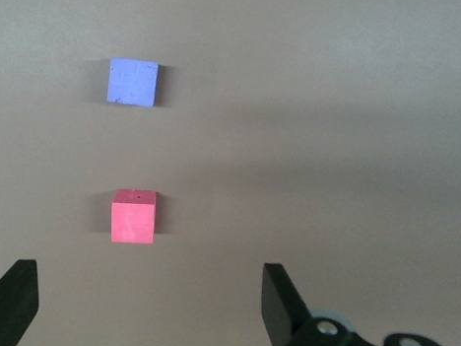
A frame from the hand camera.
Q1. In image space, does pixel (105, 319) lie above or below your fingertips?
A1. Pixel (105, 319) appears below the fingertips in the photo.

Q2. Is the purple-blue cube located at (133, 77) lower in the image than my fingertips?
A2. No.

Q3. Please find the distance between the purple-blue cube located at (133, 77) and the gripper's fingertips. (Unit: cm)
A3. Measured from the fingertips, the purple-blue cube located at (133, 77) is 37.0 centimetres away.

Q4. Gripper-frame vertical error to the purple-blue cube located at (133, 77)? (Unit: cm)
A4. The TCP, moving up or down in the end effector's frame to center on the purple-blue cube located at (133, 77), needs to go 11.5 centimetres up.

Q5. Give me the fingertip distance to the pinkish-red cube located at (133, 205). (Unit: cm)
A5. From the fingertips, the distance to the pinkish-red cube located at (133, 205) comes to 37.6 centimetres.

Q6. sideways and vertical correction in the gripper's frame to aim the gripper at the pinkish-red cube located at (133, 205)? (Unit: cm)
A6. The in-plane displacement from the gripper axis to the pinkish-red cube located at (133, 205) amounts to 4.8 centimetres left and 6.2 centimetres down.

